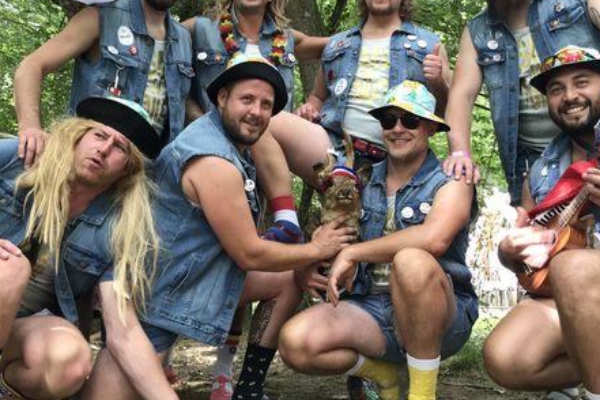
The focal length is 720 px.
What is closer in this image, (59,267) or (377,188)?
(59,267)

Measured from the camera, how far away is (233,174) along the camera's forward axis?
3525mm

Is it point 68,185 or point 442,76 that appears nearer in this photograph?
point 68,185

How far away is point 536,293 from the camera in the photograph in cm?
397

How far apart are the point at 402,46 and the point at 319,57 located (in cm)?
96

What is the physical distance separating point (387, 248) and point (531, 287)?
2.55ft

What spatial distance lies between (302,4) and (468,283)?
388cm

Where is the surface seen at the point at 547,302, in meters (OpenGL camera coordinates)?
(1.33, -0.55, -3.90)

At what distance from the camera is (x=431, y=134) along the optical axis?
412 cm

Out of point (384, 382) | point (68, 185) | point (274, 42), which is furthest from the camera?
point (274, 42)

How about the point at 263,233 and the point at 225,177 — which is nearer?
the point at 225,177

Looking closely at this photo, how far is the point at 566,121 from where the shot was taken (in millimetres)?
3733

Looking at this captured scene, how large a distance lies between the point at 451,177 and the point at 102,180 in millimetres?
1833

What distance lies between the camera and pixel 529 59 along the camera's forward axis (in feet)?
14.6

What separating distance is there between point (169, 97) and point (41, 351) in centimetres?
199

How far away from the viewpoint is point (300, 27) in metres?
7.00

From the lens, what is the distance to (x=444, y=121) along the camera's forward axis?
418 cm

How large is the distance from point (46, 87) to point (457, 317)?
22.6ft

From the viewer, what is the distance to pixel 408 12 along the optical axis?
4.86 metres

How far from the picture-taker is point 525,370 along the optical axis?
12.0 feet

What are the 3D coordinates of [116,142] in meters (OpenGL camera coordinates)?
(-0.88, 0.28, -3.45)

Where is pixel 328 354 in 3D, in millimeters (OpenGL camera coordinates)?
(151, -819, -3854)

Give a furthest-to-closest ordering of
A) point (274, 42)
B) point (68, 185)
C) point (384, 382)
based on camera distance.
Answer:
point (274, 42)
point (384, 382)
point (68, 185)
